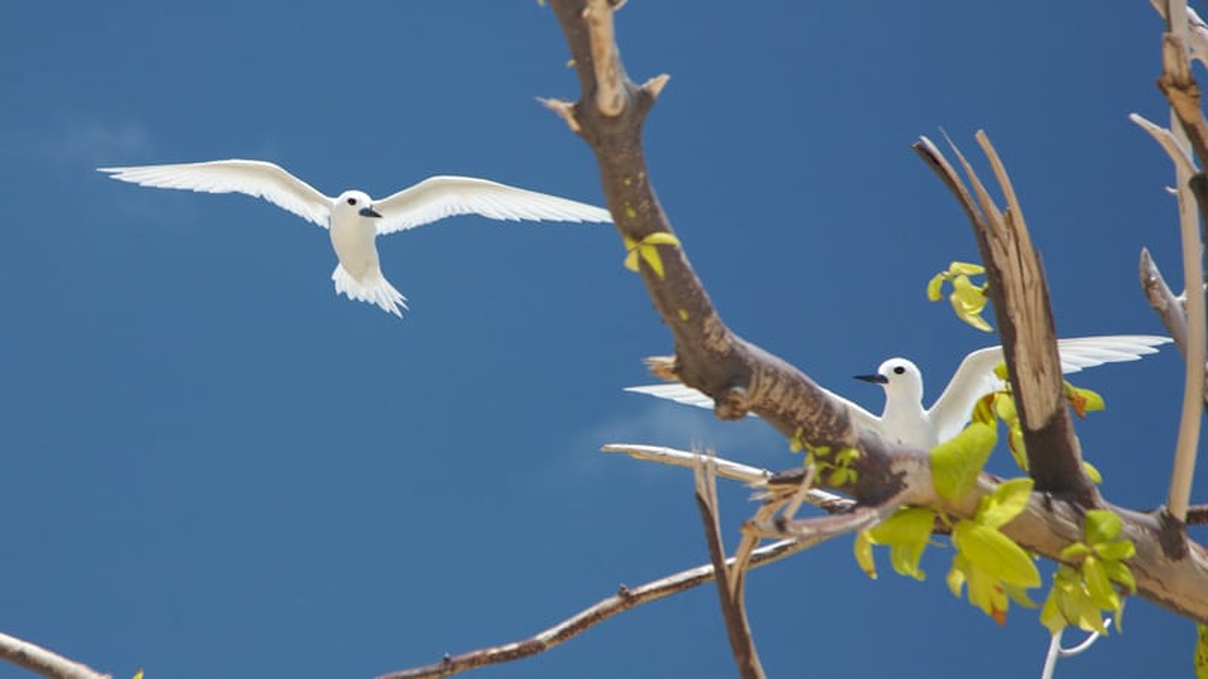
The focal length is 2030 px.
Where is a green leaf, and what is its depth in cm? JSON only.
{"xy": [995, 554], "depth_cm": 248.0}
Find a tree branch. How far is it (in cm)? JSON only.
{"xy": [1020, 325], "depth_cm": 256.6}
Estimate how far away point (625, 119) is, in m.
2.252
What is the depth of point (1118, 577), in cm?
261.0
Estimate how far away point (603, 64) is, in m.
2.218
